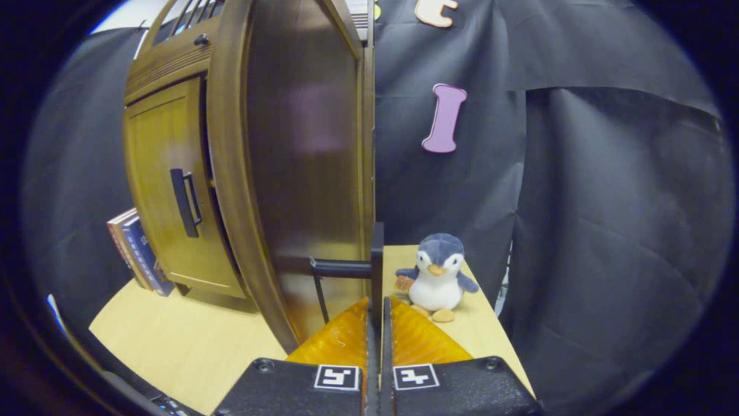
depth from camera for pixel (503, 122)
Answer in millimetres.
808 millimetres
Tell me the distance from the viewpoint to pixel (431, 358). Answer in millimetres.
75 millimetres
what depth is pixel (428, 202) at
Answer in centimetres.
91.8 centimetres
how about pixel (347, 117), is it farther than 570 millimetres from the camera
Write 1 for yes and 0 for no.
0
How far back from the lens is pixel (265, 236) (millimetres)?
102 millimetres
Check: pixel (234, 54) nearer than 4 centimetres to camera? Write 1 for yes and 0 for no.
0
